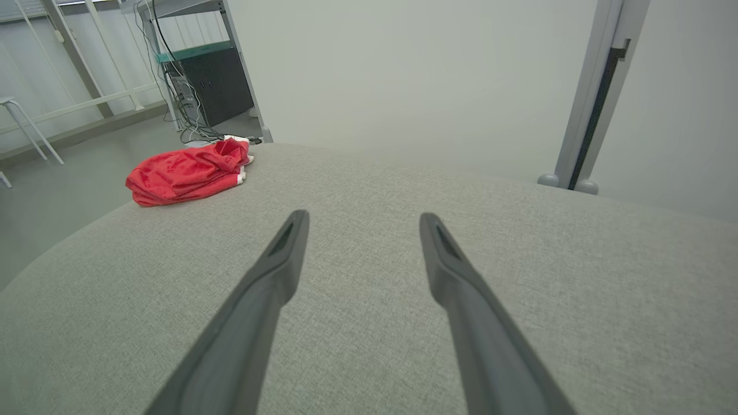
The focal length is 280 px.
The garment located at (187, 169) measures 81 millimetres across.
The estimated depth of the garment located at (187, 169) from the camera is 406 millimetres.
